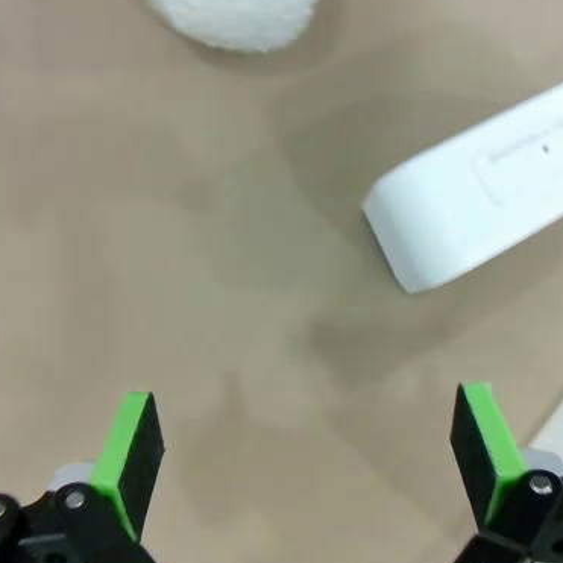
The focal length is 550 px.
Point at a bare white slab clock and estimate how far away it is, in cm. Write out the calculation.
Pixel: (510, 173)
Endpoints: (480, 123), (538, 230)
Size in the image = sqrt((538 - 480)^2 + (230 - 123)^2) = 122 px
True size ≈ 4.8 cm
Depth = focal length * true size / size in the image = 550 * 4.8 / 122 = 21.6 cm
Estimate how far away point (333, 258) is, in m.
0.273
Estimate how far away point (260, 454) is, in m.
0.260
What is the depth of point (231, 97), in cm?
27.9
